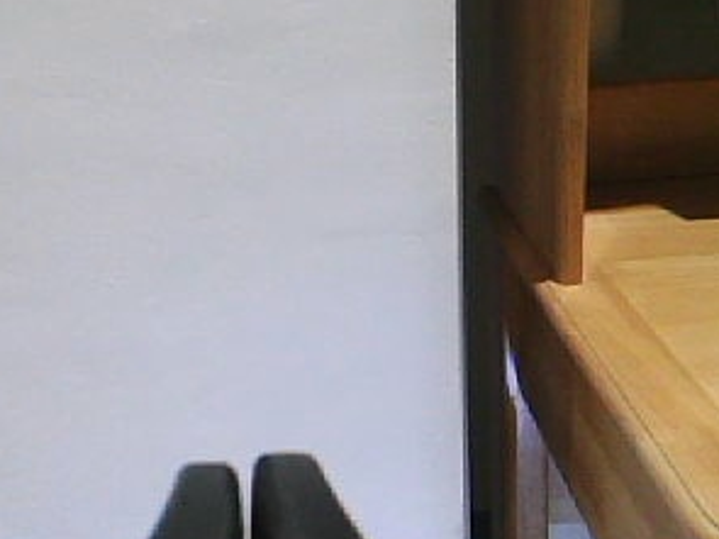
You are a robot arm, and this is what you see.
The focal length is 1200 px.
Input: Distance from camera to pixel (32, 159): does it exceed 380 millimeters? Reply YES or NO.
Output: YES
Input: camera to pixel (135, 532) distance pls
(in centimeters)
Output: Roughly 86.5 centimeters from the viewpoint.
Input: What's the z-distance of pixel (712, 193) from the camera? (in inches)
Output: Looks like 38.5 inches.
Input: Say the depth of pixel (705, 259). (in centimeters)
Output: The depth is 85.0 centimeters.
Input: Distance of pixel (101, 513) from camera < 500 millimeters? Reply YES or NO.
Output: NO
